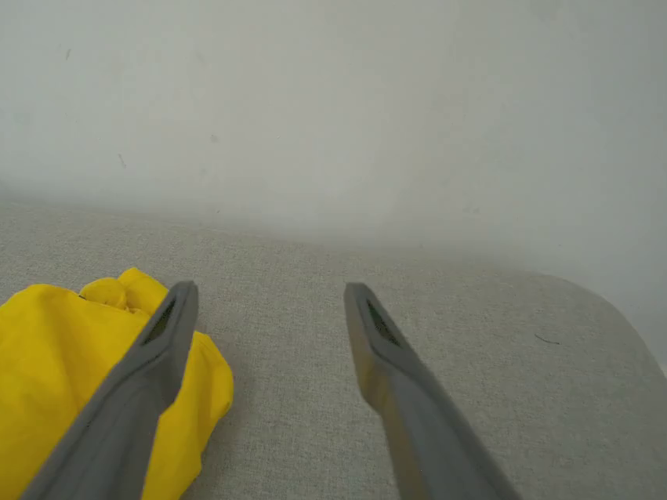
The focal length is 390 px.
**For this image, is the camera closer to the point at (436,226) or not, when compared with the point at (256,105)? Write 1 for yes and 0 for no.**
0

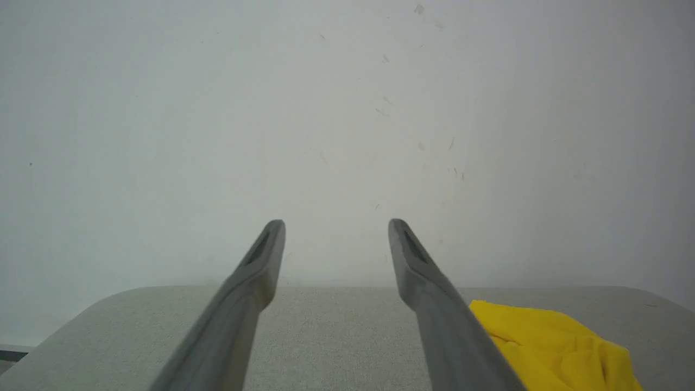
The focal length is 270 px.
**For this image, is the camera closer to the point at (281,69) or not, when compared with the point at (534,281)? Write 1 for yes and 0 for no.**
1

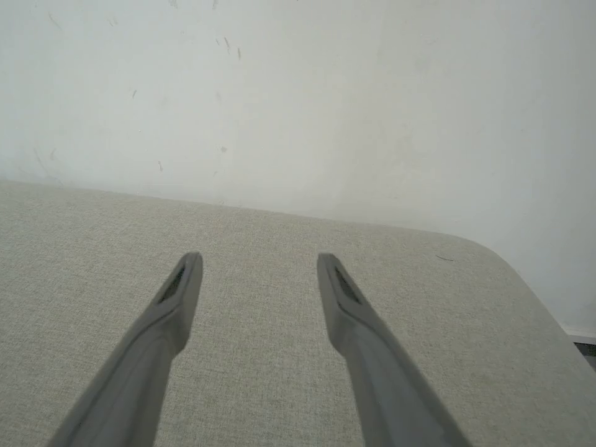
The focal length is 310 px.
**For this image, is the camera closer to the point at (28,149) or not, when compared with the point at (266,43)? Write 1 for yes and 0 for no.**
0

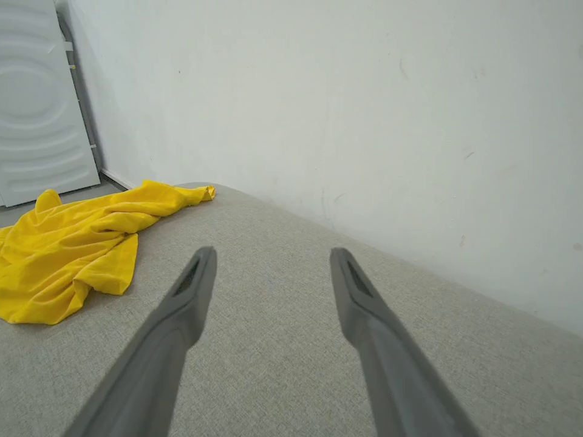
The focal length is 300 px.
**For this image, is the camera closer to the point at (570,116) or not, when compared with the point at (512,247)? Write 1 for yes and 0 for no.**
1

